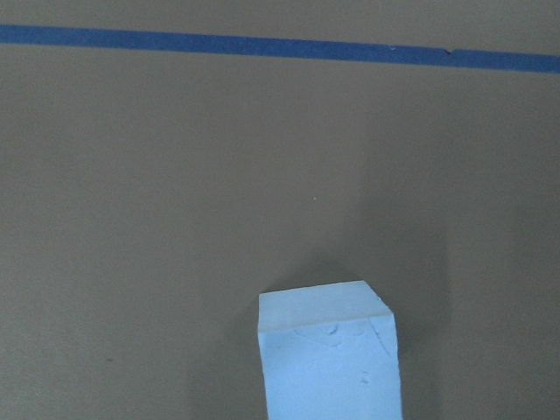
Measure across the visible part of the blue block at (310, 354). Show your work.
Actual size: about 5.7 cm
Edges: (262, 358), (396, 349)
Size in the image = sqrt((396 - 262)^2 + (358 - 349)^2) = 134 px
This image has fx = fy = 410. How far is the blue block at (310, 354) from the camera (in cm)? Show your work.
Depth = focal length * actual size / size in the image = 410 * 5.7 / 134 = 17.4 cm
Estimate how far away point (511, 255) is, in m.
0.241
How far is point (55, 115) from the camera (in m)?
0.224
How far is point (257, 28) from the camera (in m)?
0.224
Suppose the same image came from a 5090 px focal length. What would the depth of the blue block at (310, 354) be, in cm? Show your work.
Depth = focal length * actual size / size in the image = 5090 * 5.7 / 134 = 216.5 cm
